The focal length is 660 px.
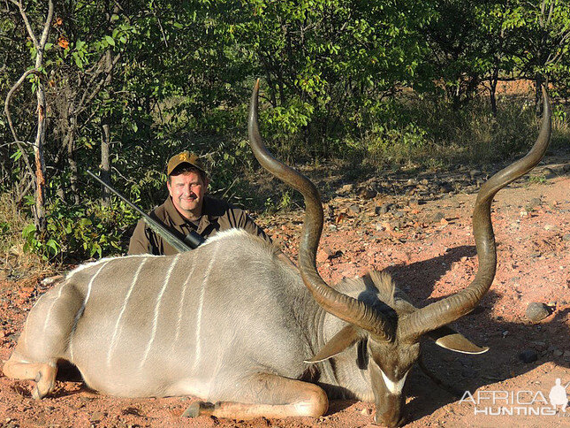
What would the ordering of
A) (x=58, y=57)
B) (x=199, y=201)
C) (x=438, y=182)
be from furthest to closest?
(x=438, y=182), (x=58, y=57), (x=199, y=201)

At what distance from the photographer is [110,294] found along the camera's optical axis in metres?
4.35

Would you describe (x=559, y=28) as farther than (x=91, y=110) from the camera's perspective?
Yes

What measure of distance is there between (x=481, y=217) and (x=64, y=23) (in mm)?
4613

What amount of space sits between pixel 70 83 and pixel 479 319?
4.53m

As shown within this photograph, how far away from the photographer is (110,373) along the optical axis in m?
4.19

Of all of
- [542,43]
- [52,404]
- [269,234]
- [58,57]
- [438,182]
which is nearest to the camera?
[52,404]

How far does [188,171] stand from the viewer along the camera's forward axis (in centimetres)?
491

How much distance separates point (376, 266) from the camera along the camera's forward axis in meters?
6.17

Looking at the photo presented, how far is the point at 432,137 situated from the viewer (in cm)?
1058

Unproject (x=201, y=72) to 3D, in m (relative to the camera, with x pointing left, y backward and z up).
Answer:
(1.00, -7.82, 1.68)

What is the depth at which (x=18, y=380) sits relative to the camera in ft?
14.1

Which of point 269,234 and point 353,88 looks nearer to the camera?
point 269,234

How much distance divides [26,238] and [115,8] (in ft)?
7.97

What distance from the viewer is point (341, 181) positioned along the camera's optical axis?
30.5ft

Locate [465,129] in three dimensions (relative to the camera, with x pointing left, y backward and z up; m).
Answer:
(-3.06, -11.16, 1.43)

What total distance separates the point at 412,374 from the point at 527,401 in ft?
2.55

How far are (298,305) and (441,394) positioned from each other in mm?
1011

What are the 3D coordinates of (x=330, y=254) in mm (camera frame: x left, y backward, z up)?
(-442, -6445, -394)

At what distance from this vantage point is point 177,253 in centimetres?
490

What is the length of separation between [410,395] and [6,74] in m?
5.18

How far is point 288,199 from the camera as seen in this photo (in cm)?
802

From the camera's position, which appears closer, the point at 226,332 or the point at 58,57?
the point at 226,332
